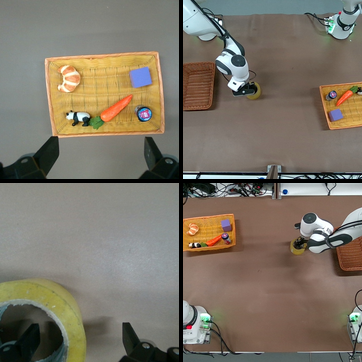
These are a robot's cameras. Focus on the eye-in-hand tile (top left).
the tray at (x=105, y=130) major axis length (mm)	399
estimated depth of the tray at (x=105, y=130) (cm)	52.0
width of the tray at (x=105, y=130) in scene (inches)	10.9
